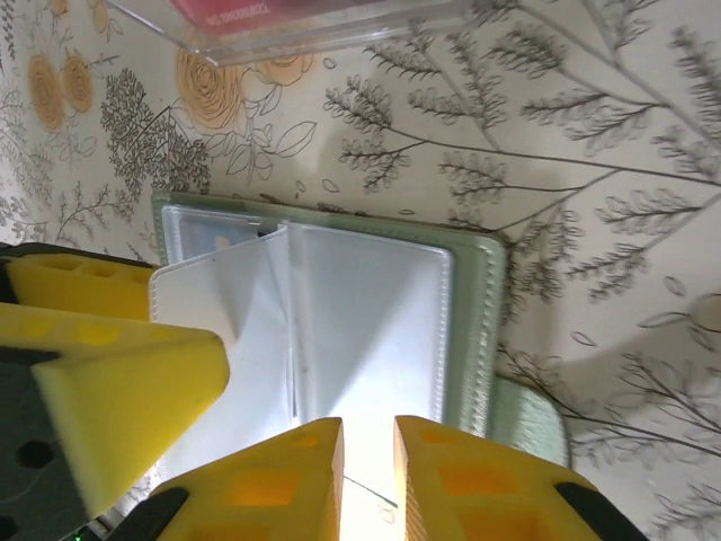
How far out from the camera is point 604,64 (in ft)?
0.305

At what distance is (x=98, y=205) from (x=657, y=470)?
0.893ft

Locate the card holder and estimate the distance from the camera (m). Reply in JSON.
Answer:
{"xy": [372, 306], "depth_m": 0.144}

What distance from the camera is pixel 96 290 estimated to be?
0.125m

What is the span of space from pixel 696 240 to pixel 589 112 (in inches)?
1.40

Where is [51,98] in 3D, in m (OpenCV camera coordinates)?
(-0.174, -0.096, 0.242)

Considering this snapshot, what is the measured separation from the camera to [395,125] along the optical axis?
0.125m

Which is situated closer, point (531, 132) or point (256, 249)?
point (531, 132)

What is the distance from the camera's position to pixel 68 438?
0.082 metres

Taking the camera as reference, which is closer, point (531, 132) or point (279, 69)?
point (531, 132)

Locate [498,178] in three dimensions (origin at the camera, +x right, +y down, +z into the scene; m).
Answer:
(0.034, -0.023, 0.112)

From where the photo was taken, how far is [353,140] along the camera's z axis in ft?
0.442

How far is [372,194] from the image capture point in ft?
0.445

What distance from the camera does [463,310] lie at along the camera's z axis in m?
0.127

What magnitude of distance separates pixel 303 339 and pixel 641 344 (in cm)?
10.9

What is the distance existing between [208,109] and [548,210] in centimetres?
13.1

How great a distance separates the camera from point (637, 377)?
0.105 m
